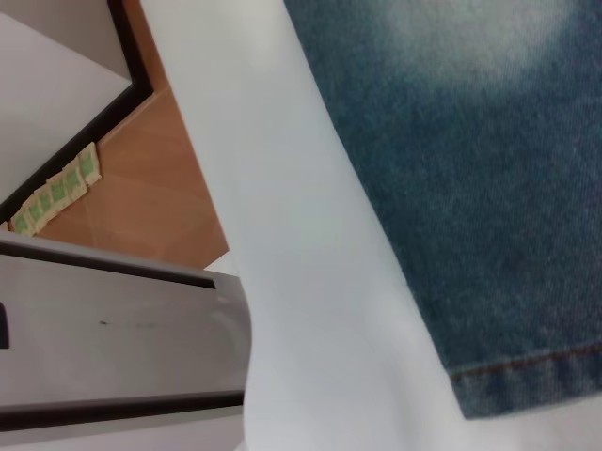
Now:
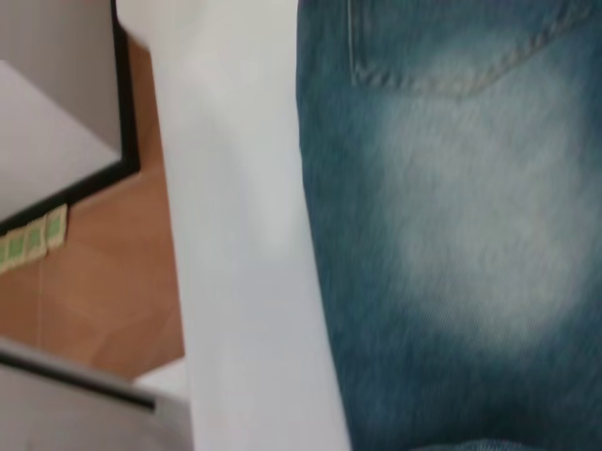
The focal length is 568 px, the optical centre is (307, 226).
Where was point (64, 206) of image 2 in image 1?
[92, 143]
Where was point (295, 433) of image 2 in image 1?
[322, 214]
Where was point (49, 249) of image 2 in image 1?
[89, 186]
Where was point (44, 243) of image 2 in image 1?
[83, 182]
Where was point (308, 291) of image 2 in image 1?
[310, 89]
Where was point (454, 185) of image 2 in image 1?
out of view
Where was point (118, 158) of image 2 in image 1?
[129, 84]
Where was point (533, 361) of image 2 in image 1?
[532, 84]
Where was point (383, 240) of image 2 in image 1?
[372, 19]
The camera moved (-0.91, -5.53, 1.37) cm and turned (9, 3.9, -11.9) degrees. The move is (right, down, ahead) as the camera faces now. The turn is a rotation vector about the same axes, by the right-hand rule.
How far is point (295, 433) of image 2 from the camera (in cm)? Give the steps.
Match in image 1: (322, 214)
Lens distortion: small
Without the rotation = (322, 214) rotated by (-9, -3.9, 11.9) degrees = (276, 302)
Parallax in y = 302 - 433 = -131 px
Pixels from centre = 302 - 226 = 76 px
Depth = (focal length · move down - pixels from centre · move ahead) / parallax = (568 · (-5.53) - 76 · 1.37) / (-131) = (-3141.04 - 104.12) / (-131) = -3245.16 / (-131) = 24.8 cm
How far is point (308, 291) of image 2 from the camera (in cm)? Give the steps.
Match in image 1: (310, 89)
Lens distortion: small
Without the rotation = (310, 89) rotated by (-9, -3.9, 11.9) degrees = (290, 180)
Parallax in y = 180 - 291 = -111 px
Pixels from centre = 180 - 226 = -46 px
Depth = (focal length · move down - pixels from centre · move ahead) / parallax = (568 · (-5.53) - (-46) · 1.37) / (-111) = (-3141.04 - (-63.02)) / (-111) = -3078.02 / (-111) = 27.7 cm
